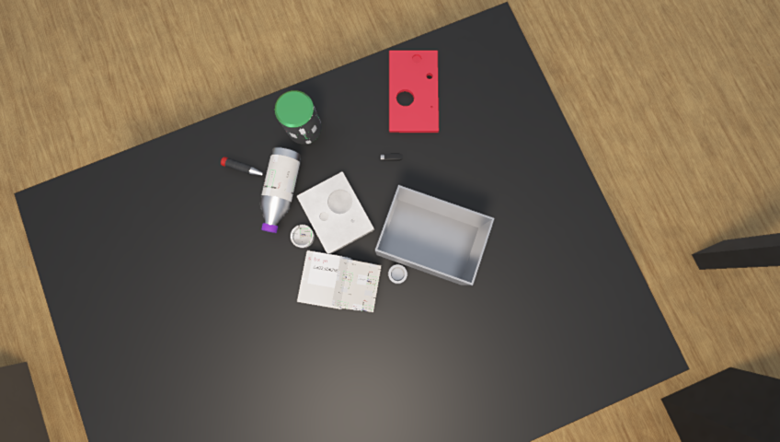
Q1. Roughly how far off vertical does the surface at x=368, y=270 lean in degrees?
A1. ~56 degrees

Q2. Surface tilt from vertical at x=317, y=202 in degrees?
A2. ~90 degrees

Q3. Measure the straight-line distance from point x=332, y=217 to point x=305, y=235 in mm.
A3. ~68 millimeters

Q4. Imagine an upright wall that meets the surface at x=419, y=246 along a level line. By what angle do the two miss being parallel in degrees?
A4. ~90 degrees

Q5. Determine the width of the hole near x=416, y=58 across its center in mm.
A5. ~21 millimeters

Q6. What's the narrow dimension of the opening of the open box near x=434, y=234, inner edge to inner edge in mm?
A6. ~121 millimeters

